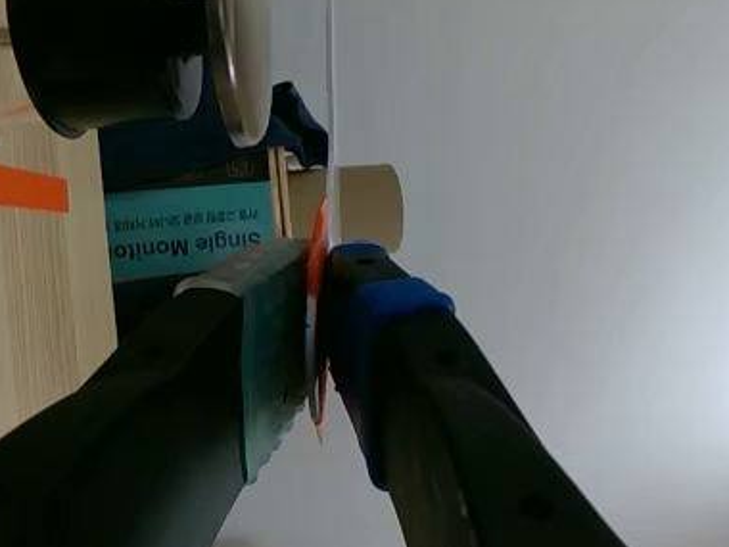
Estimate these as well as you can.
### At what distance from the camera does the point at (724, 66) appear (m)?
Around 1.001 meters.

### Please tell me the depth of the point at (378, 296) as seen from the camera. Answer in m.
Around 0.105 meters.

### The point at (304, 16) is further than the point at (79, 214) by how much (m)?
Around 0.486 meters.

